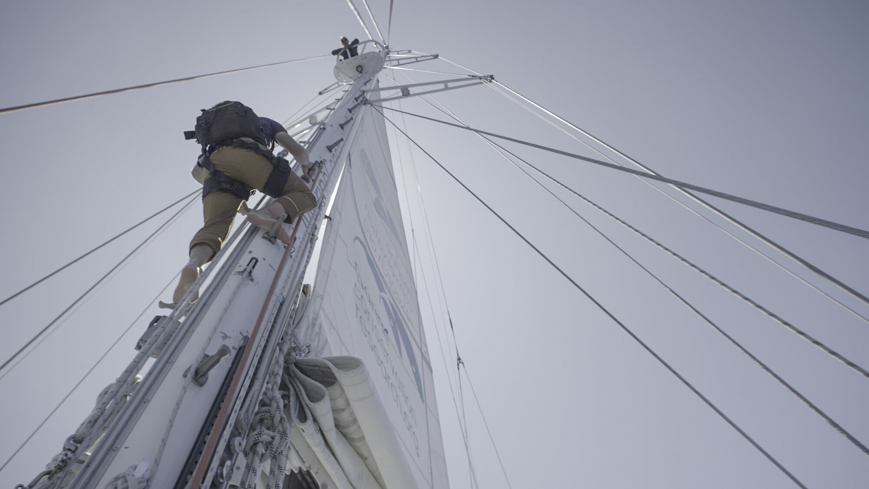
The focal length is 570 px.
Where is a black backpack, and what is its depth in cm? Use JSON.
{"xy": [225, 124], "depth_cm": 282.0}
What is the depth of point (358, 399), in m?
2.322
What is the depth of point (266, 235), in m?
2.545
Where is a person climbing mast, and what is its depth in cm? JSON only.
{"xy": [239, 177], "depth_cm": 286.0}
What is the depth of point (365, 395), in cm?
231.9
